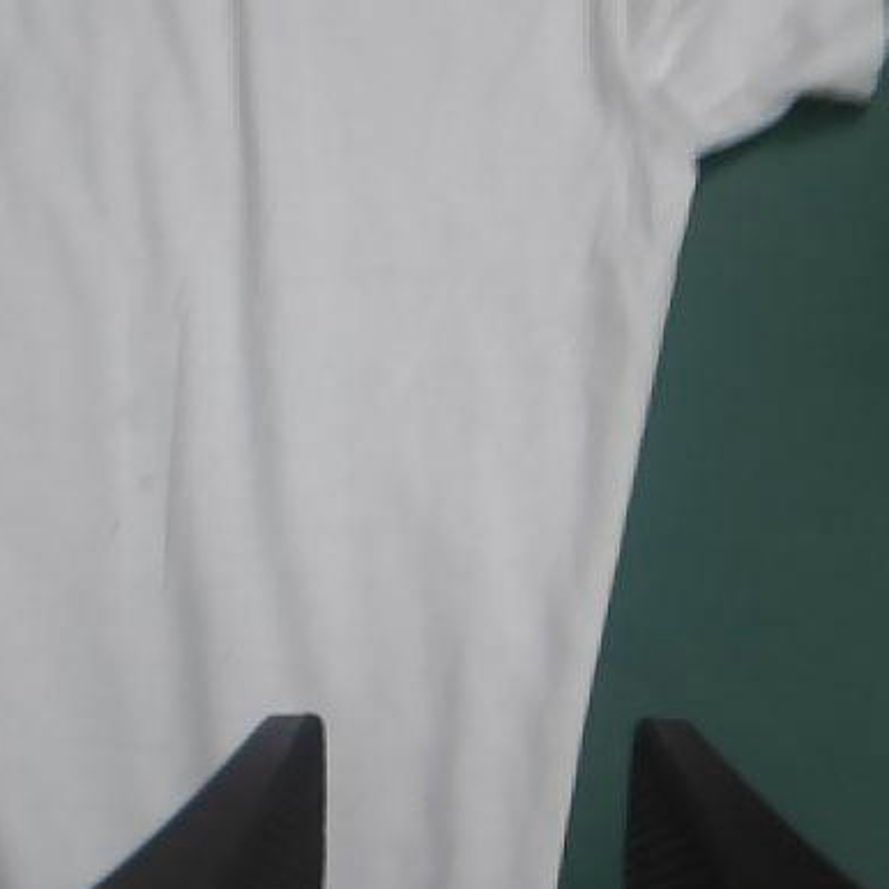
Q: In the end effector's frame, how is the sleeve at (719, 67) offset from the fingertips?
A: Right: 3.2 in; up: 2.9 in; forward: 11.5 in.
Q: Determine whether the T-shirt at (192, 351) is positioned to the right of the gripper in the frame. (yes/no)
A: No.
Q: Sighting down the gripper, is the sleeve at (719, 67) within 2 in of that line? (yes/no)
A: No.
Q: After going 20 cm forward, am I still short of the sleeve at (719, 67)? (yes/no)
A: Yes.
